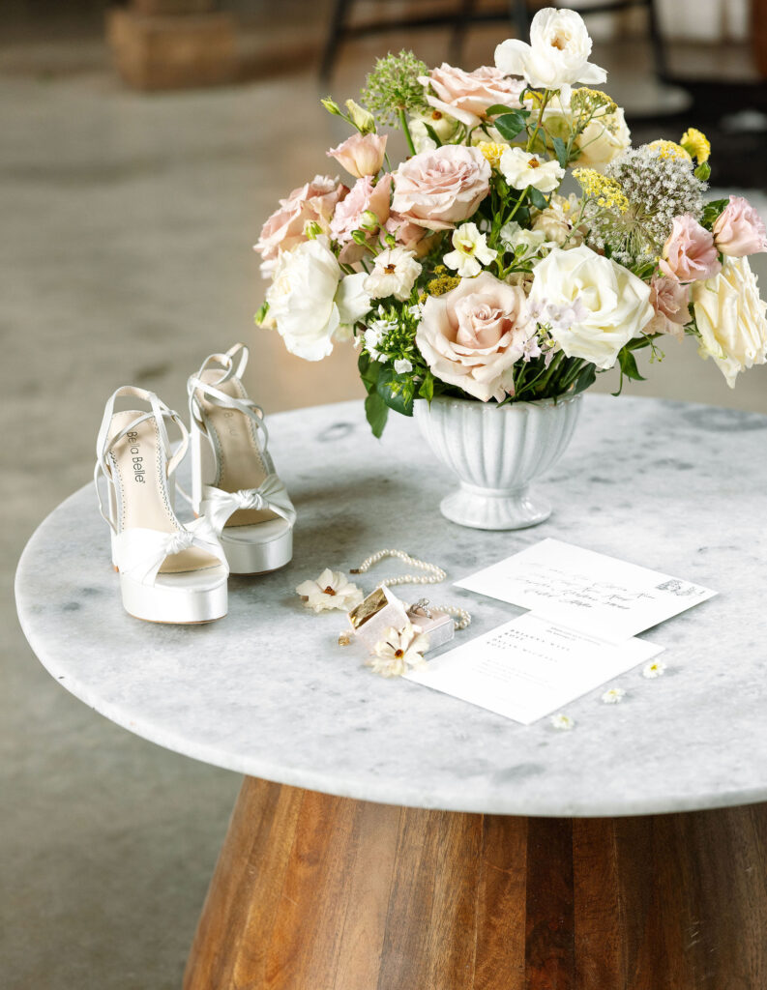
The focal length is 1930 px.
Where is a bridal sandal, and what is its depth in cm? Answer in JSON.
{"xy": [152, 520], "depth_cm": 168.7}
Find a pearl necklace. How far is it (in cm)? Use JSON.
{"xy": [416, 579], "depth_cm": 166.2}
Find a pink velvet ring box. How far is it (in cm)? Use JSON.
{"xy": [398, 619], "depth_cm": 156.0}
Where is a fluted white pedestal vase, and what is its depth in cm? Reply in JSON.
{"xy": [497, 454], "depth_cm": 168.9}
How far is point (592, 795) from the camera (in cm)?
136.7
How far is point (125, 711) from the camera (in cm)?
147.2
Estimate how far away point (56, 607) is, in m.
1.625
